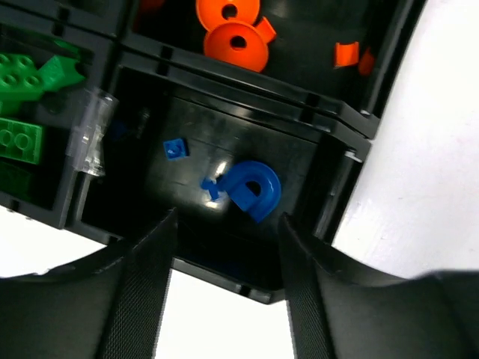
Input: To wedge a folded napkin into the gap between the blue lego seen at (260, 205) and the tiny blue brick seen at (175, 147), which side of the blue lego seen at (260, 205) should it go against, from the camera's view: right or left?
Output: Left
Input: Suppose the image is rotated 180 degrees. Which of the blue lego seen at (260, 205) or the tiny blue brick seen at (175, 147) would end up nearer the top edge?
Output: The blue lego
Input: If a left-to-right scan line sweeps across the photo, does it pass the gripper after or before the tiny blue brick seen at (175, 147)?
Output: After
